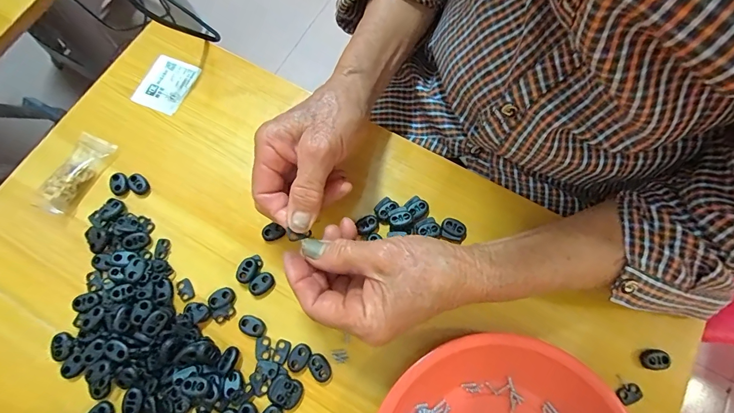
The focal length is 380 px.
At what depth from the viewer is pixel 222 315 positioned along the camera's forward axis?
31.2 cm

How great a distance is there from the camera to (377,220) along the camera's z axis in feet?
1.093

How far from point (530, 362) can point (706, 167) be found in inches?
7.43

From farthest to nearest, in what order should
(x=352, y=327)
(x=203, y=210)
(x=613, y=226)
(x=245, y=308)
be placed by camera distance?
(x=203, y=210)
(x=245, y=308)
(x=613, y=226)
(x=352, y=327)

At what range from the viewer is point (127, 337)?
0.978 ft

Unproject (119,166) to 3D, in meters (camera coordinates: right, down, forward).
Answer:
(-0.230, -0.037, 0.350)

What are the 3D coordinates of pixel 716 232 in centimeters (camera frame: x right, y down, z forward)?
(23.7, 1.7, 25.6)

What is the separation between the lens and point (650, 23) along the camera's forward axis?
0.531 ft

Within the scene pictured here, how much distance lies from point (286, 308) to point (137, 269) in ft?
0.416

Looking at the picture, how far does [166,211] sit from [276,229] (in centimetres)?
10.4

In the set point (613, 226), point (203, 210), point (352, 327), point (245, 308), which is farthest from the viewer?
point (203, 210)

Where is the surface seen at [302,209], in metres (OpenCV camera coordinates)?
(-0.047, 0.002, 0.272)

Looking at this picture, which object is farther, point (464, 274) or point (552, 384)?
point (552, 384)

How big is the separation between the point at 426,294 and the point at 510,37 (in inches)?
8.01

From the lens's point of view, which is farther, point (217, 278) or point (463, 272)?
point (217, 278)

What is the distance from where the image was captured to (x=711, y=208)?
0.250 meters

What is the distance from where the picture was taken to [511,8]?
0.943 ft

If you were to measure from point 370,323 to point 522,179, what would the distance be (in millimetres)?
207

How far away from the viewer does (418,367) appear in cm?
27.9

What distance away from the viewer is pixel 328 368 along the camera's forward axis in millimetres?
299

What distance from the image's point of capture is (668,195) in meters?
0.284

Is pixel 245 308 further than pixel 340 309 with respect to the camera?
Yes

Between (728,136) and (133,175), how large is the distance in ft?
1.562
